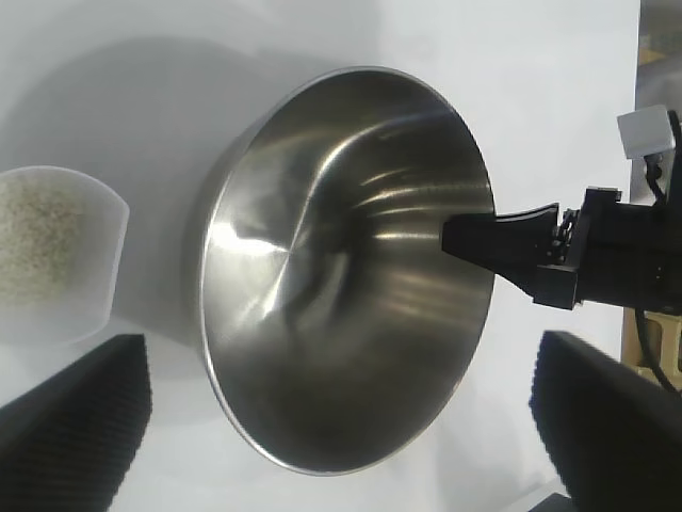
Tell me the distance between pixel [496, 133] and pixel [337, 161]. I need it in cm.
approx. 20.9 centimeters
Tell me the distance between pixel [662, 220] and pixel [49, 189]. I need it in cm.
approx. 30.6 centimeters
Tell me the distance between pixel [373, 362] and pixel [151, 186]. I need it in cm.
approx. 17.3 centimeters
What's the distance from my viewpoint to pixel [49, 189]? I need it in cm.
approx. 28.1 centimeters
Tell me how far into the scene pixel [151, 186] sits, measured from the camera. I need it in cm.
approx. 32.2 centimeters
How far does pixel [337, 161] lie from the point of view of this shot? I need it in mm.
approx. 353 millimeters
